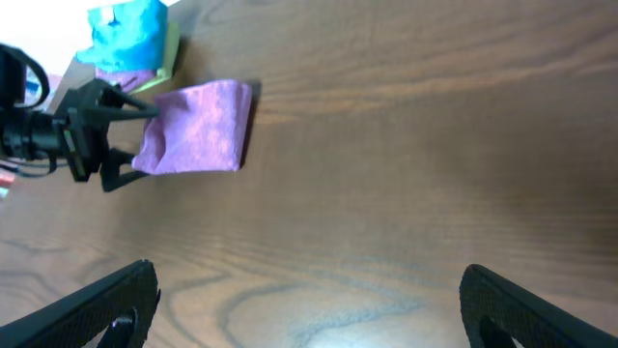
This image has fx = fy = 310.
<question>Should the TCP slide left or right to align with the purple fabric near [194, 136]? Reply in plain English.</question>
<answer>It's left for the purple fabric near [194, 136].</answer>
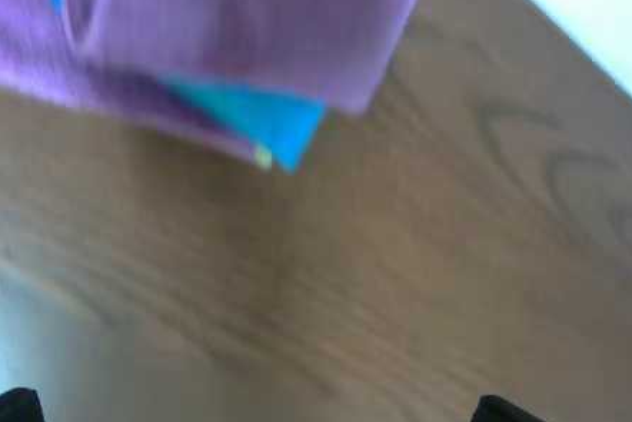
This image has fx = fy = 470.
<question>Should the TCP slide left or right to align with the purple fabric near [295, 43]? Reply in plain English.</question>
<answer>It's right for the purple fabric near [295, 43].</answer>
